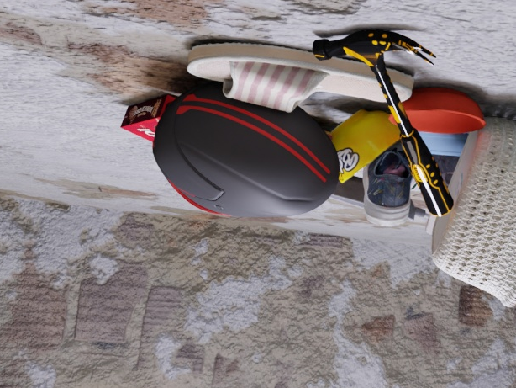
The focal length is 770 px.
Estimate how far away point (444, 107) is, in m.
0.959
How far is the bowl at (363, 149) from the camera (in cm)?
107.2
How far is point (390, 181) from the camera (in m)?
1.120
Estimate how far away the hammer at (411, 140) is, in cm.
88.0
